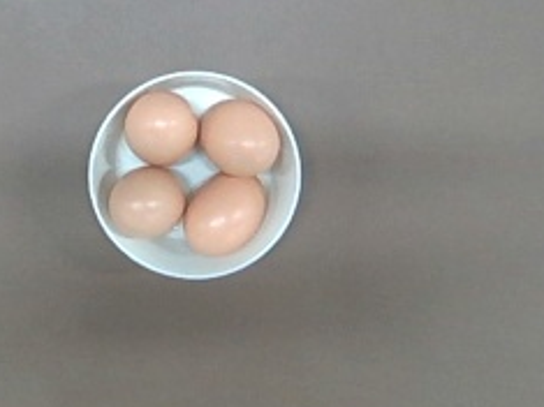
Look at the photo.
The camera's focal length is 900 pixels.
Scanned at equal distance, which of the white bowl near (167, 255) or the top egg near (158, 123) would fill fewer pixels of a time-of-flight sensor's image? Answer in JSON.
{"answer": "the top egg"}
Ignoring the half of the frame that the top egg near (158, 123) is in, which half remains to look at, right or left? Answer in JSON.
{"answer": "right"}
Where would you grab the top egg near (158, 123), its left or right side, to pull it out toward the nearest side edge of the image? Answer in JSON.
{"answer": "left"}
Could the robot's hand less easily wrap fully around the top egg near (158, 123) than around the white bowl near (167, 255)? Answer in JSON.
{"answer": "no"}
